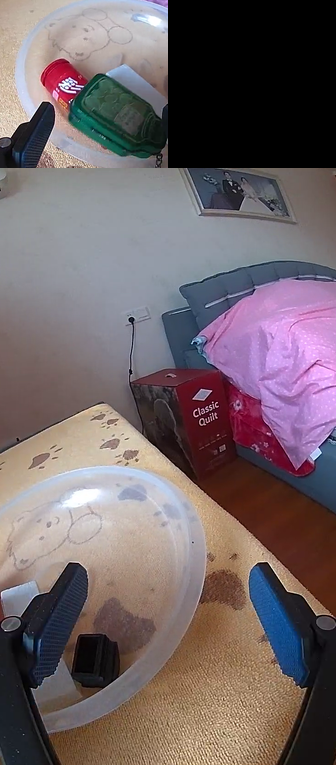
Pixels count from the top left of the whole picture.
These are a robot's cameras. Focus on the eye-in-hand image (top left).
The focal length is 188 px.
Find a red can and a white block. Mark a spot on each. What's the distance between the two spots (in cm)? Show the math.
Red can: pixel (64, 80), depth: about 15.5 cm
White block: pixel (137, 80), depth: about 17.2 cm
Offset across the image: about 6.4 cm
Depth offset = 17.2 - 15.5 = 1.7 cm
Straight-line distance = sqrt(offset across the image^2 + depth offset^2) = sqrt(6.4^2 + 1.7^2) = 6.6 cm
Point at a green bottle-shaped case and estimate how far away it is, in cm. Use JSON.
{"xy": [119, 120], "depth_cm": 11.0}
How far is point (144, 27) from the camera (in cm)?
27.2
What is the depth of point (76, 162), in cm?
13.2
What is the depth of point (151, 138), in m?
0.106
